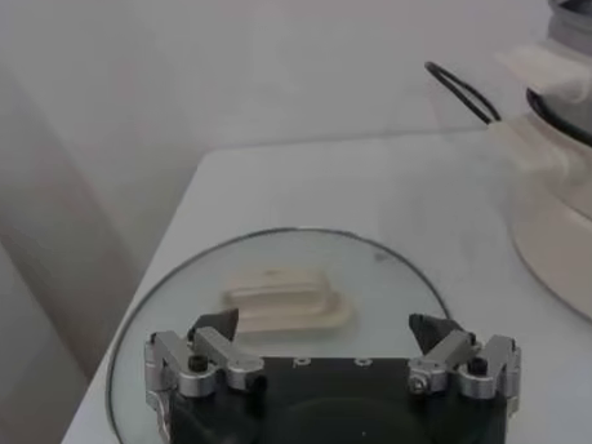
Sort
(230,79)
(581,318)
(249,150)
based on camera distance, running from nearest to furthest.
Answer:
(581,318), (230,79), (249,150)

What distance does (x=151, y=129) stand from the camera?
2.076 ft

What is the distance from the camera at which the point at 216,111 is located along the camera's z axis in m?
0.618

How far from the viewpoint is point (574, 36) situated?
0.280 metres

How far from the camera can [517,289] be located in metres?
0.381

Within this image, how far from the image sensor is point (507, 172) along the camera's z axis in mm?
537

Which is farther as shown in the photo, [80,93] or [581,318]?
[80,93]

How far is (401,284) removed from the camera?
1.297 ft

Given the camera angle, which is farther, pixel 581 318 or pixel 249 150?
pixel 249 150

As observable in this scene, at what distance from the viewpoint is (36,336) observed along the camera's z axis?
25.41 inches

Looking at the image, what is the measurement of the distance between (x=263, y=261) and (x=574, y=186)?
0.907 feet

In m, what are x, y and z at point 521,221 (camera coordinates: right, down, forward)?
(0.215, -0.001, 0.399)

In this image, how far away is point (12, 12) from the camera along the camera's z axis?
0.541 m

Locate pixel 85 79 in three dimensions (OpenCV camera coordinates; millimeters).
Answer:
(-293, -198, 590)

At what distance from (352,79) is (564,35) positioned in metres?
0.326

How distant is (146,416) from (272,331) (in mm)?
114

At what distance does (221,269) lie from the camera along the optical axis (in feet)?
1.406

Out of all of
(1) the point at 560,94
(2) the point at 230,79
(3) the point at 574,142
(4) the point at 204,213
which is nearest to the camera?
(1) the point at 560,94

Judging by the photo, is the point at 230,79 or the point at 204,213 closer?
the point at 204,213

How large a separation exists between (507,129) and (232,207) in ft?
1.030

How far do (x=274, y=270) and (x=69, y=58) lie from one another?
457 millimetres

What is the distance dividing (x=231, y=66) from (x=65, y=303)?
58.2 centimetres

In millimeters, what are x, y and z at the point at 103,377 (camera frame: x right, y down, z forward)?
(-154, 125, 343)
